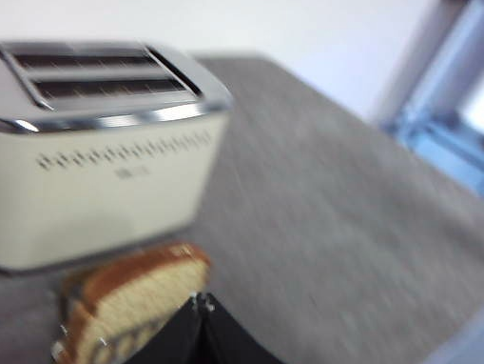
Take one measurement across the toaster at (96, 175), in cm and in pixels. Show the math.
Physical size ~ 21.2 cm
Edges: (80, 42), (106, 250)
Size in pixels = sqrt((106 - 80)**2 + (250 - 42)**2) = 210 px
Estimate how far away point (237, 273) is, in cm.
50.5
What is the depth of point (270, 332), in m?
0.455
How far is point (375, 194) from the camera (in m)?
0.721
